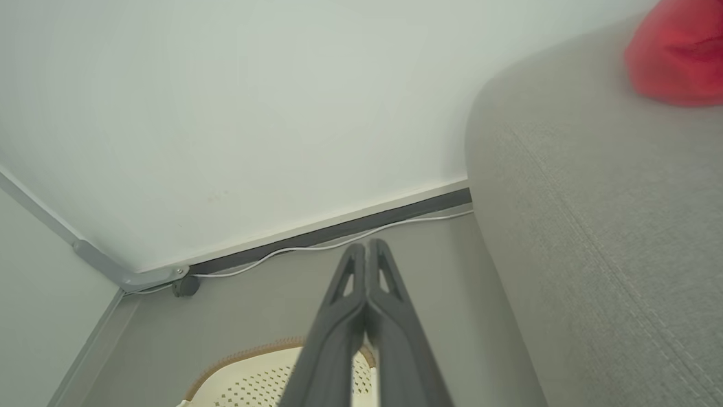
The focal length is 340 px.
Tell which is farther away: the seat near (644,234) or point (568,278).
Point (568,278) sits farther back.
